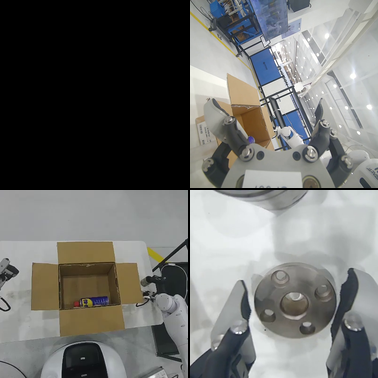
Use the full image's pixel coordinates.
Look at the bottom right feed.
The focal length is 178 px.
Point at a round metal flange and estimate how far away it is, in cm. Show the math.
Pixel: (294, 306)
Edges: (295, 262), (295, 337)
Apparent size = 337 - 262 = 75 px
True size ~ 5.1 cm
Depth = focal length * true size / apparent size = 178 * 5.1 / 75 = 12.1 cm
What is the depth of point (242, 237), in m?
0.13
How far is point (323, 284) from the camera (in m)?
0.11
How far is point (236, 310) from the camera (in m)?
0.10
